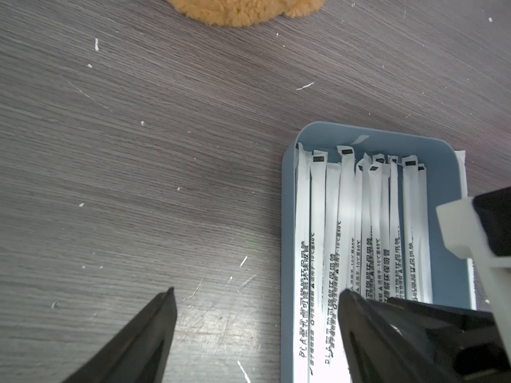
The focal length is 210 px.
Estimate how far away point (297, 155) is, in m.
0.200
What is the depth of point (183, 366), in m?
0.168
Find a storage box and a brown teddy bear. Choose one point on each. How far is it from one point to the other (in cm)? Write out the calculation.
Storage box: pixel (321, 136), depth: about 19.6 cm
Brown teddy bear: pixel (216, 12), depth: about 18.3 cm
Gap across the image: about 13.5 cm
Depth gap = 19.6 - 18.3 = 1.3 cm
Total distance = sqrt(gap across the image^2 + depth gap^2) = sqrt(13.5^2 + 1.3^2) = 13.6 cm
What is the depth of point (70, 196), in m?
0.157
